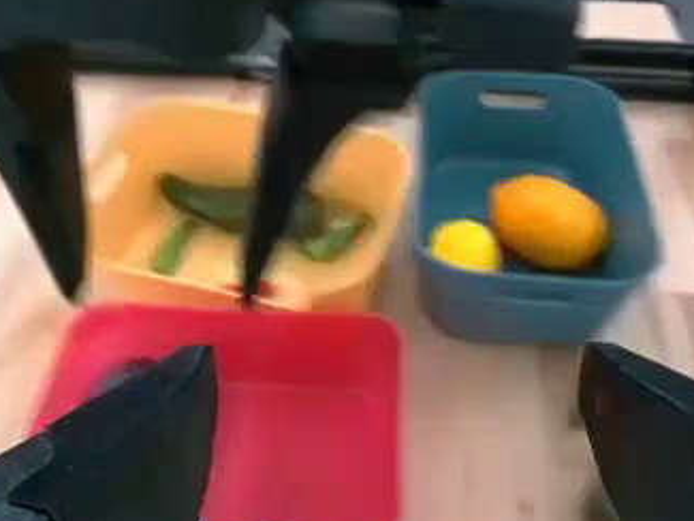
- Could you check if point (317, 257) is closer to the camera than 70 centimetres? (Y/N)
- Y
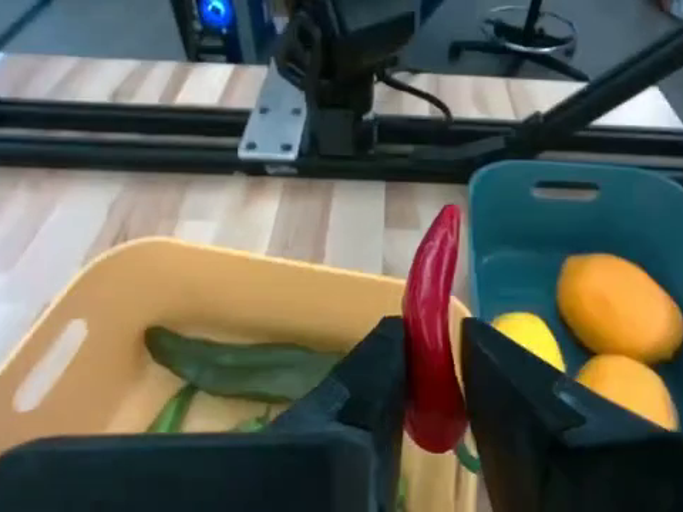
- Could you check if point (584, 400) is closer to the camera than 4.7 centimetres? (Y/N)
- N
